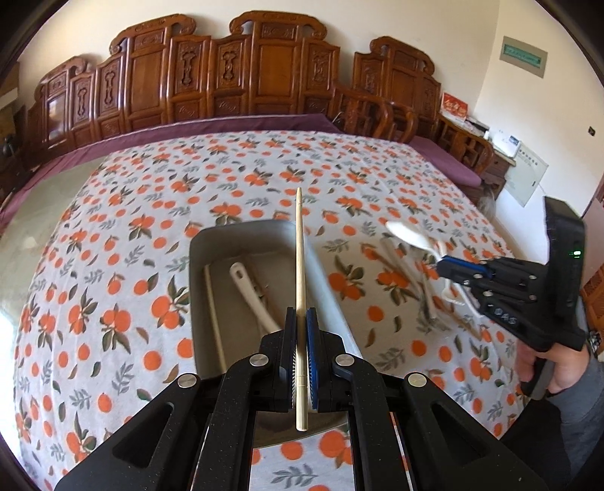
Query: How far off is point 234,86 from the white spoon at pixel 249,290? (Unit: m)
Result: 1.169
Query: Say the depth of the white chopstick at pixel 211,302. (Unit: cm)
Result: 22.7
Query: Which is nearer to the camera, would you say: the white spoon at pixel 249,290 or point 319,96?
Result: white spoon at pixel 249,290
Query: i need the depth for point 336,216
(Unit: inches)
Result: 14.0
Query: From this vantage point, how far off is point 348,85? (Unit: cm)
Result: 107.2
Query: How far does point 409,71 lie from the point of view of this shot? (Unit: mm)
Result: 1010
